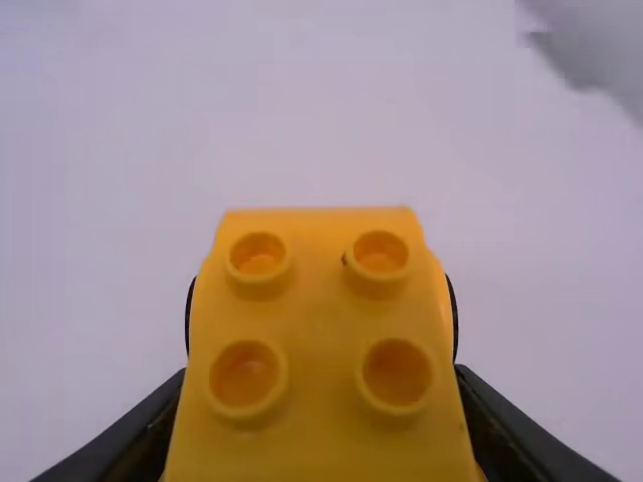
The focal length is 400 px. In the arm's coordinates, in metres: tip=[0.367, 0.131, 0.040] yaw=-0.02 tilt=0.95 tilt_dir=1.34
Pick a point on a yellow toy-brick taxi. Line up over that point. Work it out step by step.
Yellow toy-brick taxi: at (322, 332)
Where the gripper would land: (325, 390)
Gap right in the picture ≈ -0.011 m
Gap up in the picture ≈ 0.005 m
Picture right, in the arm's axes = (cos(yaw), sin(yaw)) = (cos(-0.02), sin(-0.02)) = (1.000, -0.020)
Picture up, in the arm's axes = (-sin(yaw), cos(yaw)) = (0.020, 1.000)
Move = gap right · picture right + gap up · picture up = -0.011 · (1.000, -0.020) + 0.005 · (0.020, 1.000) = (-0.011, 0.005) m
Goal = tip + move = (0.367, 0.131) + (-0.011, 0.005) = (0.356, 0.136) m
Distance to move = √((-0.011)² + 0.005²) = 0.012 m
Lined up already (within 0.02 m)? 0.012 < 0.02, so yes
